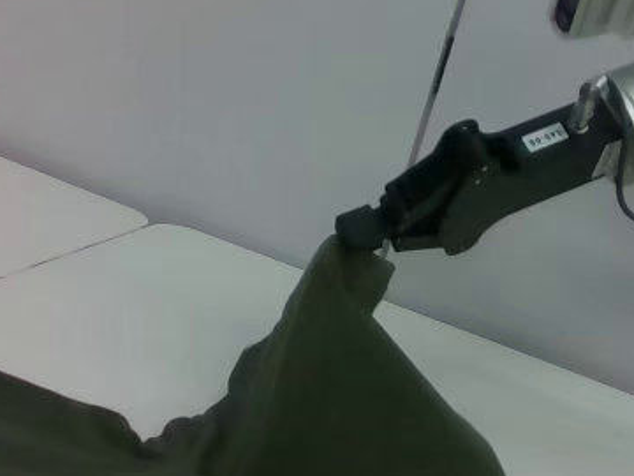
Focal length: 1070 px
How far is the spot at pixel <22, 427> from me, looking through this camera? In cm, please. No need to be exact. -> About 48 cm
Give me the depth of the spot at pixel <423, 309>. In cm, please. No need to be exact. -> About 83 cm
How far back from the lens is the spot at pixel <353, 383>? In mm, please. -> About 477 mm
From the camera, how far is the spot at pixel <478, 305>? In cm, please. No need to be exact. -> About 82 cm
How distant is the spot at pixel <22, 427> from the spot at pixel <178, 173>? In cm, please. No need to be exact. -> About 42 cm
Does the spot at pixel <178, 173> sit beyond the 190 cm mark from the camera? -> No
